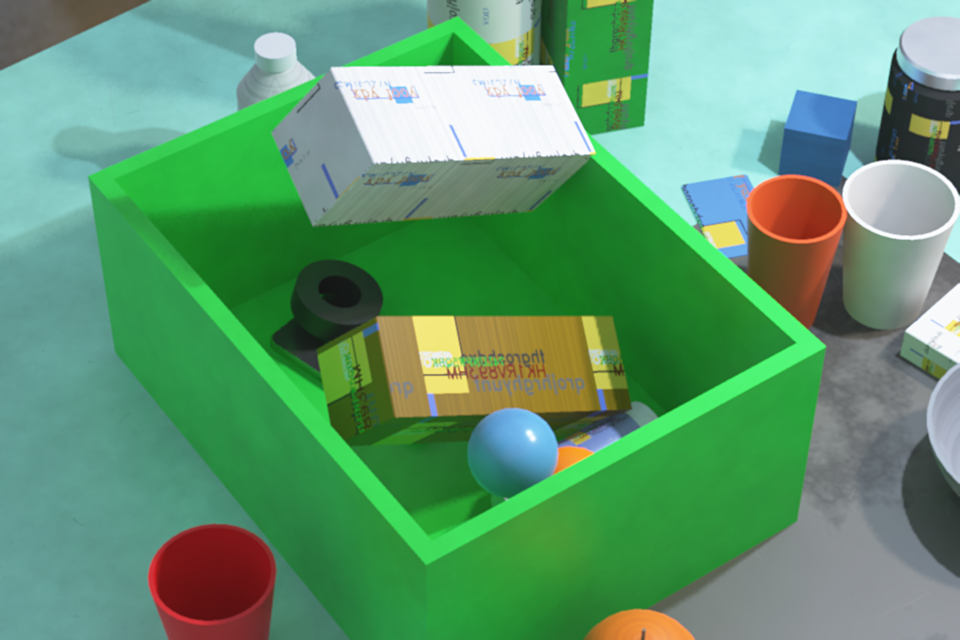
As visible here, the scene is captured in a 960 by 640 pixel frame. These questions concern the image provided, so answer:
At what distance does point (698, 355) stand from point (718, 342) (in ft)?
0.107

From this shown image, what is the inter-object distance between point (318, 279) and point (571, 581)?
345mm

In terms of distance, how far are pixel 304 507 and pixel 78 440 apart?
0.753ft

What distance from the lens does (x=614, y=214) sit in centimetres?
155.8

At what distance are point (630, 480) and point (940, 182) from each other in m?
0.399

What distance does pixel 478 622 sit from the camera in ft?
4.529

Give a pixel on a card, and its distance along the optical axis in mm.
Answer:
[722, 211], 1763 mm

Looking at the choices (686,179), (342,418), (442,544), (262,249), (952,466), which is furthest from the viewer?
(686,179)

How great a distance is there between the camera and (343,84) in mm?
1435

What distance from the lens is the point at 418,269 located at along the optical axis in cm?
171.3

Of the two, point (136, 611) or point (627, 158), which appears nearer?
point (136, 611)

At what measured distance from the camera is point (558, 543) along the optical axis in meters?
1.380

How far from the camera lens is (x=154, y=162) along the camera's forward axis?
5.070ft

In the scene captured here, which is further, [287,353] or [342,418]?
[287,353]

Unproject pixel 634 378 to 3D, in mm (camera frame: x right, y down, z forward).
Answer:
(110, 41, 1634)

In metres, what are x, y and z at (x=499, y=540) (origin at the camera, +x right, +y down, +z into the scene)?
(0.011, 0.128, 1.338)

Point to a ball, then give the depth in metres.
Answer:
(512,452), 1.414 metres

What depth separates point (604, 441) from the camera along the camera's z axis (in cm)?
153.0

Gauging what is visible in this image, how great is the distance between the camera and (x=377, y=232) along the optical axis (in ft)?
5.675
